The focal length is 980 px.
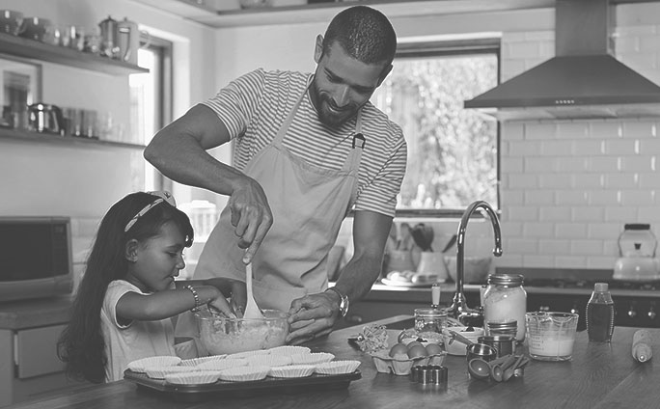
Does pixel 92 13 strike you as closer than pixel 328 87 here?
No

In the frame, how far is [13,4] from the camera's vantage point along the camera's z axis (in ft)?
14.8

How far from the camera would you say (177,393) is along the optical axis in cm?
175

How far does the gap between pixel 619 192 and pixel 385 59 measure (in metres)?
3.24

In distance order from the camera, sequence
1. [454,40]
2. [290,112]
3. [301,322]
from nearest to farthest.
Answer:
[301,322]
[290,112]
[454,40]

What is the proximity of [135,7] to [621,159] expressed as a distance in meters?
2.86

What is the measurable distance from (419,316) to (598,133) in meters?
3.33

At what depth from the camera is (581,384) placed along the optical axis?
207cm

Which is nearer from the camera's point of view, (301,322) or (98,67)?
(301,322)

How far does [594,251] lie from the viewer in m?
5.58

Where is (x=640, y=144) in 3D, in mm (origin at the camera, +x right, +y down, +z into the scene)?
(1745, -339, 5500)

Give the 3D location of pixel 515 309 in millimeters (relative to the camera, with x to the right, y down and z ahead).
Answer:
(505, 285, 2658)

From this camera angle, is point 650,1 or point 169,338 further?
point 650,1

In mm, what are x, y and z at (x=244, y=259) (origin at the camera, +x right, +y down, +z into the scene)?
(-198, 126, 2268)

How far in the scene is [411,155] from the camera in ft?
20.2

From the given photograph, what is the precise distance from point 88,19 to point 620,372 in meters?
3.62

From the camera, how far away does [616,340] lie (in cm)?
281

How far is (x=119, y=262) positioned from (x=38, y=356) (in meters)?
1.34

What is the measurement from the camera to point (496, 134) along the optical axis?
5949 mm

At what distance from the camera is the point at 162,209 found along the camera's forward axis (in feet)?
8.91

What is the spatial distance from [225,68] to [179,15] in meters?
0.52

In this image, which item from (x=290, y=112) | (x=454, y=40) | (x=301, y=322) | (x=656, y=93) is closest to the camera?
(x=301, y=322)

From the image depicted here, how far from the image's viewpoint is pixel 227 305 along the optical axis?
2.36 metres
